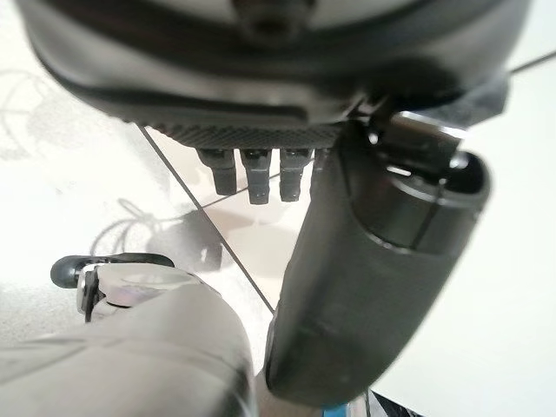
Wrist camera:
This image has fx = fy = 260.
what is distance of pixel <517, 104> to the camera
approx. 138 millimetres
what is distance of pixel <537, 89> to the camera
approx. 129 millimetres
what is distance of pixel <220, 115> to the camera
approx. 61 millimetres
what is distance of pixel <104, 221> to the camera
approx. 526 millimetres
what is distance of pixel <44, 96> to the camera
approx. 487 millimetres
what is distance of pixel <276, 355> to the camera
approx. 80 millimetres
